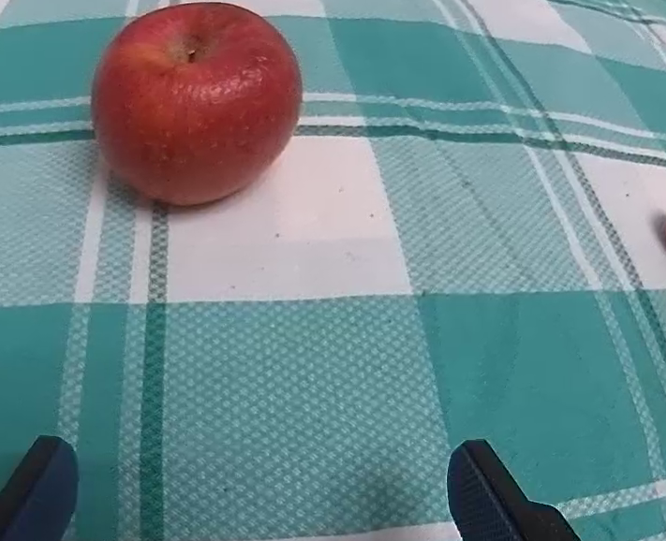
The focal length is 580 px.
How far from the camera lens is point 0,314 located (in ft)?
0.50

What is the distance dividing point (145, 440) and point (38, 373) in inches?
1.46

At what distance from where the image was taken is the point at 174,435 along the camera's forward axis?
0.461 ft

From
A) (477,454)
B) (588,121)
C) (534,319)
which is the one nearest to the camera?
(477,454)

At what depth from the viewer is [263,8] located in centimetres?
28.3

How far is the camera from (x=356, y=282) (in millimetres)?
180

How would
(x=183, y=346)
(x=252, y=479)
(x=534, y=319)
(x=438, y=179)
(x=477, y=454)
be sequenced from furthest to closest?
1. (x=438, y=179)
2. (x=534, y=319)
3. (x=183, y=346)
4. (x=252, y=479)
5. (x=477, y=454)

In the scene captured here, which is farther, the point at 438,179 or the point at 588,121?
the point at 588,121

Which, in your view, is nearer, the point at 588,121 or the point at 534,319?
the point at 534,319

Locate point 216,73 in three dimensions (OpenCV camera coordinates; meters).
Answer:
(-0.032, -0.057, 0.157)

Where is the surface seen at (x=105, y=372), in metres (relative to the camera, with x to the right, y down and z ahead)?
(-0.062, 0.028, 0.148)

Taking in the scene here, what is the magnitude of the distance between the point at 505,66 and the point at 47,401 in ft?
0.86

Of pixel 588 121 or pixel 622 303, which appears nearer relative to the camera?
pixel 622 303

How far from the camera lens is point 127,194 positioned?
0.19 m

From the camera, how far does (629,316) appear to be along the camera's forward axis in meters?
0.19

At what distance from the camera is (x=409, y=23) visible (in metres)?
0.29

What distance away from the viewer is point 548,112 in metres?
0.26

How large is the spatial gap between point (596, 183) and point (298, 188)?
0.13m

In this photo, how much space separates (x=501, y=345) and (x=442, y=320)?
0.02m

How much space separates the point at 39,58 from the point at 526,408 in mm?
250

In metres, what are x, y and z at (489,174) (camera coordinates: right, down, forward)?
(0.063, -0.038, 0.224)

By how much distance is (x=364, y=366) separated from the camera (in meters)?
0.16

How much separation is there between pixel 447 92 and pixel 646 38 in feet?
0.76
